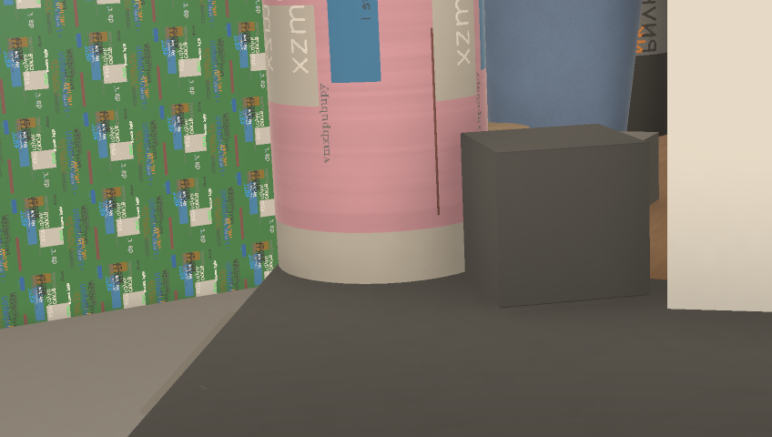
In the comparison between the surface at (206, 59) and the cube seen at (556, 214), the closer to the camera is the cube seen at (556, 214).
Of the surface at (273, 259) and the surface at (698, 93), the camera is closer to the surface at (698, 93).
Seen from the camera, the surface at (207, 200) lies at a depth of 4.1m.
Of the two, the surface at (90, 53) and the surface at (463, 182), the farther is the surface at (90, 53).
